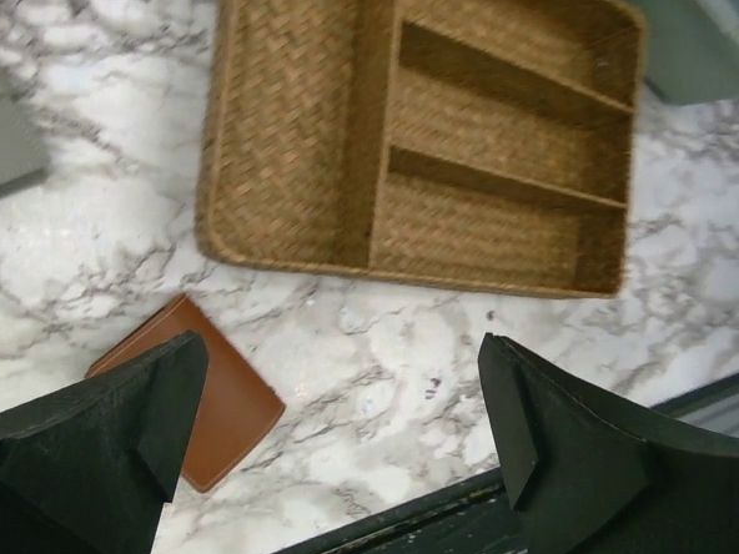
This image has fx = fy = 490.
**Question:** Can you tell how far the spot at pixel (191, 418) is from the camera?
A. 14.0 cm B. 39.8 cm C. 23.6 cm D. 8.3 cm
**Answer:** A.

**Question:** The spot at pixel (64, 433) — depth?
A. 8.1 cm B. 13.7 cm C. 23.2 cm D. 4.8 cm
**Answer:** A.

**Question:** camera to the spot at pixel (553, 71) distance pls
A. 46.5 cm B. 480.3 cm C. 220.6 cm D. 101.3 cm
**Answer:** A.

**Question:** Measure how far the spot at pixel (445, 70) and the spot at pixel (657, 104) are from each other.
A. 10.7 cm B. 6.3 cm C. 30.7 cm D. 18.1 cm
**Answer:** C.

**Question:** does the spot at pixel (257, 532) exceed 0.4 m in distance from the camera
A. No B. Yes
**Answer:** A.

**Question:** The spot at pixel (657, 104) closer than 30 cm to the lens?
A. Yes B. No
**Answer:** B.

